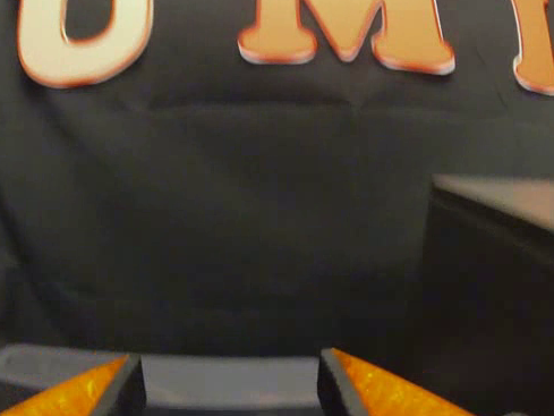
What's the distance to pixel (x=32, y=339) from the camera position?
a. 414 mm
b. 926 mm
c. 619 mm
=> c. 619 mm
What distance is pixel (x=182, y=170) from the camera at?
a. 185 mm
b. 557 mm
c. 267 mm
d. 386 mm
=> b. 557 mm
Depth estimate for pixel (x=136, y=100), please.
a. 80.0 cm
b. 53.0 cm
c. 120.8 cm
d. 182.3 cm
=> b. 53.0 cm
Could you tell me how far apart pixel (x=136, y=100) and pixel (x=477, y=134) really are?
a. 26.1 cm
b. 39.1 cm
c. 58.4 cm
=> c. 58.4 cm
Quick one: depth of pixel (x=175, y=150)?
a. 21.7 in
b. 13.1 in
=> a. 21.7 in
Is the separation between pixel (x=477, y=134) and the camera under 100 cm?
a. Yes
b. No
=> a. Yes
